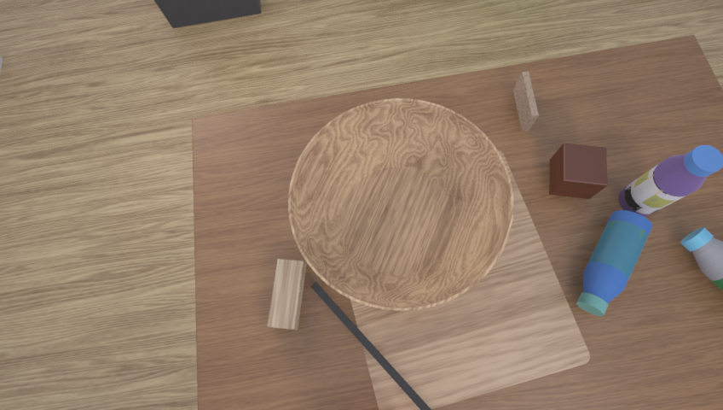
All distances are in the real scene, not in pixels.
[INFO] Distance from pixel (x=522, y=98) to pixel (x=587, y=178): 0.144 m
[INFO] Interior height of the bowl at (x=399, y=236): 0.088 m
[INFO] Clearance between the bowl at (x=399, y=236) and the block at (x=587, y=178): 0.086 m
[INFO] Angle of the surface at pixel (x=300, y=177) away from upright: 11 deg
